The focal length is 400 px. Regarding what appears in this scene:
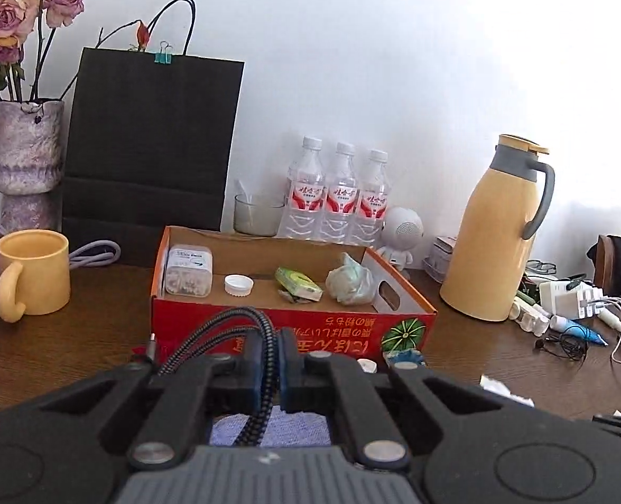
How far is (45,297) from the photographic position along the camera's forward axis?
385 millimetres

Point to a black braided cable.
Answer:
(214, 328)

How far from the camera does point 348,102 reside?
2.241ft

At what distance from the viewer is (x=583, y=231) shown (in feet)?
3.119

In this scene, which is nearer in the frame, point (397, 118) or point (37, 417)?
point (37, 417)

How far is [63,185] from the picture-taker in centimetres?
51.1

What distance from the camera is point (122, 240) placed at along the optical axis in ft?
1.845

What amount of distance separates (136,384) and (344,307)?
515 millimetres

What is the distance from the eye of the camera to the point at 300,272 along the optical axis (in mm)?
639

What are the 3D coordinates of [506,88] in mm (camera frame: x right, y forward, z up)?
(443, 745, 354)

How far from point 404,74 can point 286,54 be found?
23.1 cm

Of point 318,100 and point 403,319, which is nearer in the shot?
point 403,319

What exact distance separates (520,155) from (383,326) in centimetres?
38.7

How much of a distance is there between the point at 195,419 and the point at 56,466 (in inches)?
1.15

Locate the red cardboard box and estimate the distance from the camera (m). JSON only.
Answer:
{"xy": [188, 315], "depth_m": 0.375}

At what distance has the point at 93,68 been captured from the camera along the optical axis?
18.51 inches

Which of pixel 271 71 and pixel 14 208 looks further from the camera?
pixel 271 71

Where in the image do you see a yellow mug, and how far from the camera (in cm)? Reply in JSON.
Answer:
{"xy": [32, 273], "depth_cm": 36.4}

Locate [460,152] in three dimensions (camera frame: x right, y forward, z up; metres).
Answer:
(0.318, 0.772, 0.205)

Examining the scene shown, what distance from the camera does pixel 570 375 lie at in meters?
0.505
